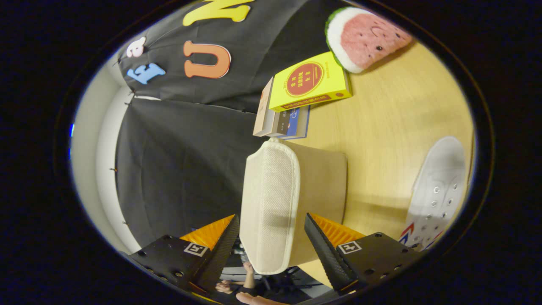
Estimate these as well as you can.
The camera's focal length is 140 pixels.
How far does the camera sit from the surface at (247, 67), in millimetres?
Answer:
518mm
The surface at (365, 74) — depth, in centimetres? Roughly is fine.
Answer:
20cm
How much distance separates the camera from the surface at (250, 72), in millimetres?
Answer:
560mm
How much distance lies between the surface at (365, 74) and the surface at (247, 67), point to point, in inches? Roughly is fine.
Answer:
21in
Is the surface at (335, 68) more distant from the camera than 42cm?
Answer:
No
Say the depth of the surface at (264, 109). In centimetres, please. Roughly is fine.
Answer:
48cm
